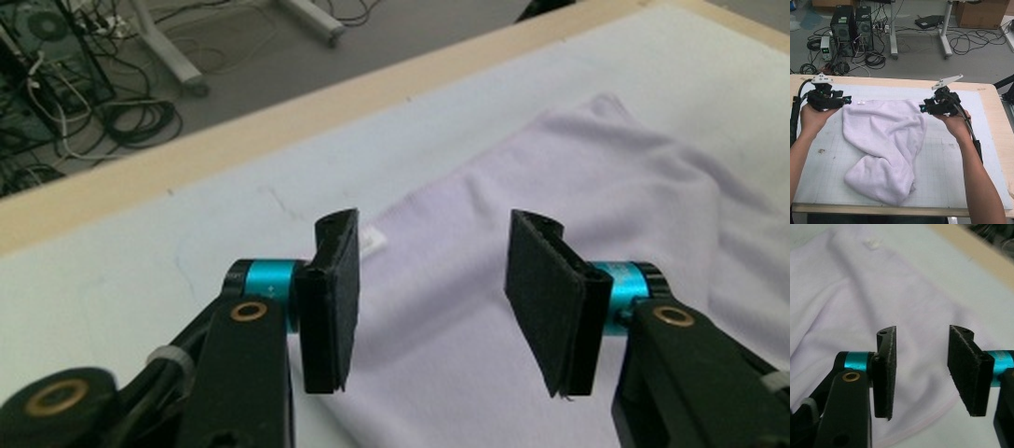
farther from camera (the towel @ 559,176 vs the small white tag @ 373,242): the towel
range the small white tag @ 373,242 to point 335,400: 10 centimeters
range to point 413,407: 20 centimeters
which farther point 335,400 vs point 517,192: point 517,192
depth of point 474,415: 19 centimeters
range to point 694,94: 38 centimeters
